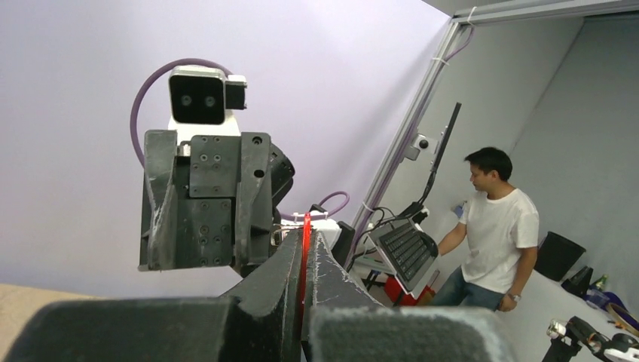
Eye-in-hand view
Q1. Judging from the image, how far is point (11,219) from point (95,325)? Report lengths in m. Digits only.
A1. 0.92

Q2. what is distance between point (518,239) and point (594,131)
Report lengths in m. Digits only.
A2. 1.30

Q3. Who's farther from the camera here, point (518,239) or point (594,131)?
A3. point (594,131)

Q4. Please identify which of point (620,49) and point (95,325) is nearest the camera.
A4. point (95,325)

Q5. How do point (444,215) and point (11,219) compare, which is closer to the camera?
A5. point (11,219)

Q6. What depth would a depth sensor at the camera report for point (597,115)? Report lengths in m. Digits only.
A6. 2.37

